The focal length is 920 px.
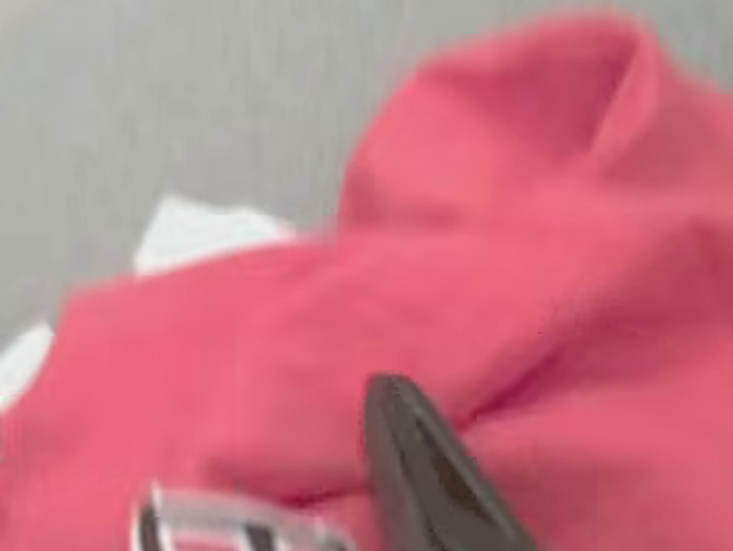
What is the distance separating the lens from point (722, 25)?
21.5 cm

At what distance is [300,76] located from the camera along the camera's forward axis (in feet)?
0.77

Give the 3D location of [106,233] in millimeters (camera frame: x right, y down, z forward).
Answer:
(-64, -11, 222)

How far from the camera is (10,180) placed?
241mm

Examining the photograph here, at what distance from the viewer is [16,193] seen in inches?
9.34

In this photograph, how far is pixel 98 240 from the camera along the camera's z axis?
22.2 centimetres

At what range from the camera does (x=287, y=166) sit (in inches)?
8.67

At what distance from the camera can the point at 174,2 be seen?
26.2 centimetres

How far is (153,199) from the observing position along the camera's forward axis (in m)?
0.22

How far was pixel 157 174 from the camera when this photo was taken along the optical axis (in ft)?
0.75
